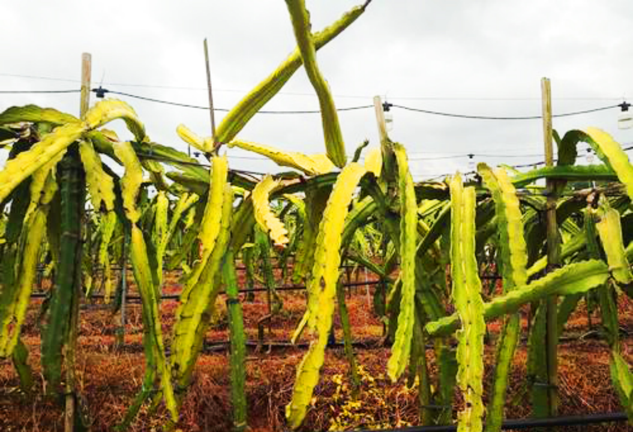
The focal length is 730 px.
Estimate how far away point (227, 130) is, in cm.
348.8
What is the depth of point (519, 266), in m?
3.24
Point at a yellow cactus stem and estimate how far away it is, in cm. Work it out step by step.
Position in the image: (323, 289)
Edge pixels: (295, 428), (352, 162)
Span in the image = √((352 − 295)² + (428 − 162)²) = 272 px
Actual span ≈ 108.7 cm
Depth = focal length × actual span ÷ span in the image = 730 × 108.7 ÷ 272 = 291.7 cm
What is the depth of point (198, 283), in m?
3.03
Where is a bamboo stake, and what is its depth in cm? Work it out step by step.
Position in the image: (551, 248)
Edge pixels: (545, 78), (553, 415)
Span in the image = √((553 − 545)² + (415 − 78)²) = 337 px
Actual span ≈ 185.2 cm
Depth = focal length × actual span ÷ span in the image = 730 × 185.2 ÷ 337 = 401.2 cm
